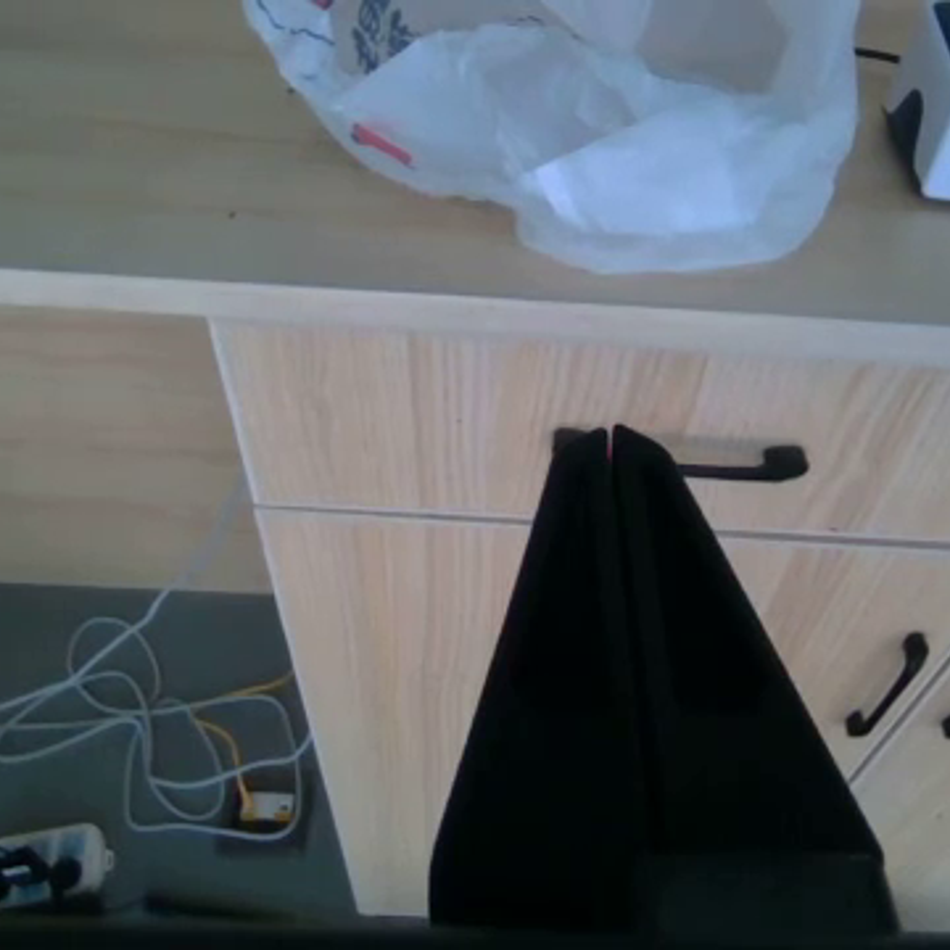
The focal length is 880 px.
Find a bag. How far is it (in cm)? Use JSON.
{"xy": [634, 117], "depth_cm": 29.5}
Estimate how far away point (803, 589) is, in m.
0.530
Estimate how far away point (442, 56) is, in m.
0.306
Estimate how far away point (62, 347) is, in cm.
97.8
